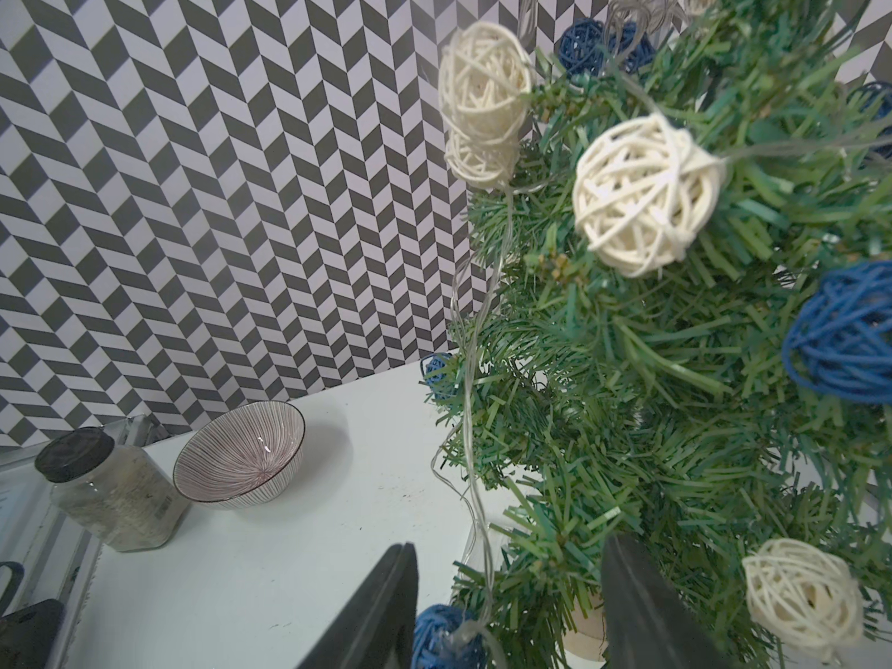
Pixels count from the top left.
Operator: What is the longest dimension of the jar at (115, 493) in millimetres?
Robot: 122 mm
Operator: Which would the camera see as farther away: the white ball at (650, 179) or the jar at (115, 493)?
Robot: the jar
Operator: Not the length, the width: how wide is the white ball at (650, 179) in millimetres?
Robot: 29 mm
Operator: Between the blue ball at (891, 330) and the striped bowl at (237, 461), which is further from where the shot was taken?
Robot: the striped bowl
Operator: Measure the blue ball at (891, 330) to the white ball at (650, 179), straight line. (Unit: millimetres)
Robot: 67 mm
Operator: what's the real distance the striped bowl at (237, 461) to the jar at (115, 493)
(Unit: millimetres)
Robot: 101 mm
